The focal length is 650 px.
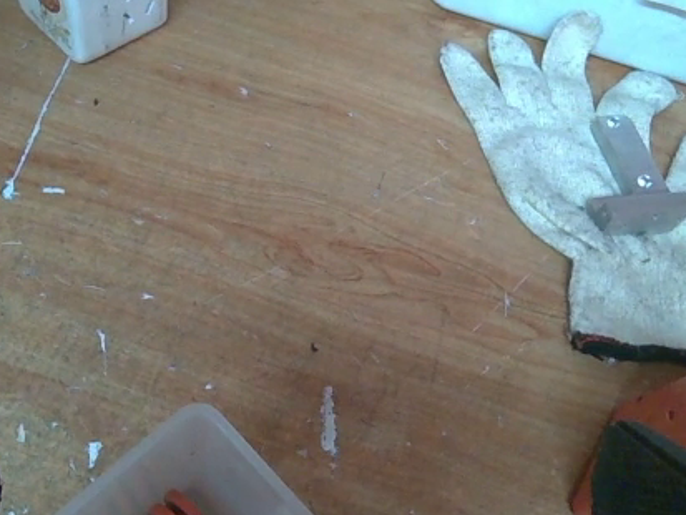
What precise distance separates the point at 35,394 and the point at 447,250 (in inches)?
7.55

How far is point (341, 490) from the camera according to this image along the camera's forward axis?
0.817 feet

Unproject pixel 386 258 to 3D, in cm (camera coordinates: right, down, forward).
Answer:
(2.0, 0.0, 30.4)

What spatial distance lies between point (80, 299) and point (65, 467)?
67 mm

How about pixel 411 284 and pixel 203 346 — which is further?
pixel 411 284

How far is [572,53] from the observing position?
38.9 cm

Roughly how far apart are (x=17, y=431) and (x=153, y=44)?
209mm

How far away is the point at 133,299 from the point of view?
0.265 metres

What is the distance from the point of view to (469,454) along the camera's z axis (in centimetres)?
26.8

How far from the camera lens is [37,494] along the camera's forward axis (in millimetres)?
222

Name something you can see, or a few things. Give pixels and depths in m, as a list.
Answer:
- translucent plastic tray (245,502): 0.197 m
- off-white knitted work glove (593,186): 0.349 m

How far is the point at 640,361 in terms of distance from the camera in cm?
30.1

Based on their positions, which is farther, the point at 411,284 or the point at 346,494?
the point at 411,284

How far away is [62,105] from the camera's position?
0.994 feet

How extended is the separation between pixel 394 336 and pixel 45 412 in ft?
0.475

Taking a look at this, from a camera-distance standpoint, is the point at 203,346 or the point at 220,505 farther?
the point at 203,346

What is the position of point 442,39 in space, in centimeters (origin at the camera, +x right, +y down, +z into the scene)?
(6.0, -13.1, 38.9)

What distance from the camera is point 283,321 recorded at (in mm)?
277
